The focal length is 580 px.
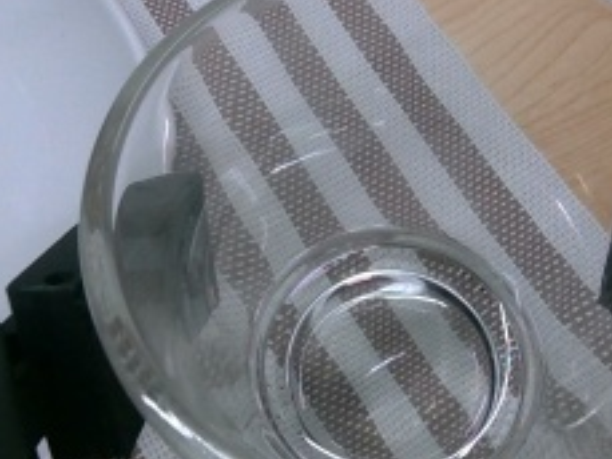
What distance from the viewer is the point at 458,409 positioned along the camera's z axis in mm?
126

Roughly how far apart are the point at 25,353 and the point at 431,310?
0.090 metres

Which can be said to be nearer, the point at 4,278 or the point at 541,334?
the point at 541,334

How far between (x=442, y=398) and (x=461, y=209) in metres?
0.045

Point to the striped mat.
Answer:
(370,84)

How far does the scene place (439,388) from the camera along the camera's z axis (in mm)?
129

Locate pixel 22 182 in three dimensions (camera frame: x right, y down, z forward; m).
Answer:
(-0.073, -0.012, 0.161)

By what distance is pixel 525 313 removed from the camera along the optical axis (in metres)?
0.132

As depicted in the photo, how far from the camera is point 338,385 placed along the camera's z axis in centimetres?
13.2

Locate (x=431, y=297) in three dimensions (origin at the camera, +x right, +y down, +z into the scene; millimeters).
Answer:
(31, 17, 141)

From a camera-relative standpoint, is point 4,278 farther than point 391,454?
Yes

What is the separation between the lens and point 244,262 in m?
0.138

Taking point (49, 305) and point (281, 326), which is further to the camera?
point (281, 326)

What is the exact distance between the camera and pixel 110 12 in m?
0.160

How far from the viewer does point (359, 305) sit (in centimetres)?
14.2

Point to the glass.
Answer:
(436, 260)

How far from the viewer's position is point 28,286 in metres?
0.076

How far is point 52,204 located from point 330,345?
0.081m
